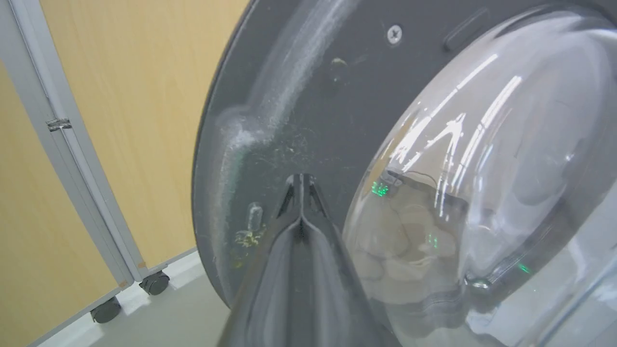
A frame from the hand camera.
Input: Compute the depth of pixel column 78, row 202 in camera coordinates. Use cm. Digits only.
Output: 48.4
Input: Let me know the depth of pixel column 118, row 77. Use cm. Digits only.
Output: 45.6
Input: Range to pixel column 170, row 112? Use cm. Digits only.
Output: 53.4
